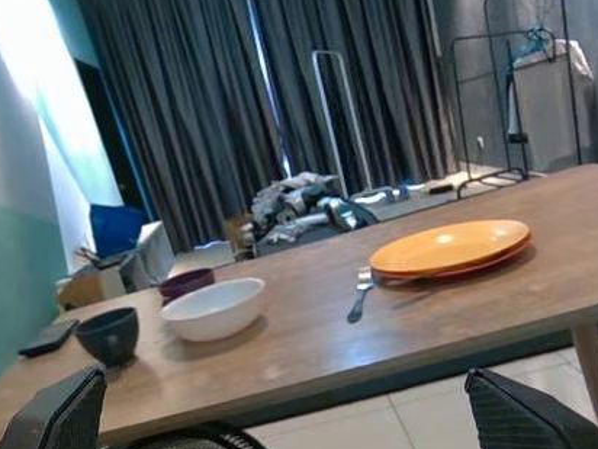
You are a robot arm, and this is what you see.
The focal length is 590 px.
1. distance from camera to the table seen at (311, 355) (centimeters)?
61.0cm
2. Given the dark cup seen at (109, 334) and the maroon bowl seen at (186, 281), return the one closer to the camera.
The dark cup
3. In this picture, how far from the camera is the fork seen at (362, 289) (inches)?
30.0in
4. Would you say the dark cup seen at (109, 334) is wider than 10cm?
Nope
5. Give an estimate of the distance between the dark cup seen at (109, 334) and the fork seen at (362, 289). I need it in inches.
13.0in
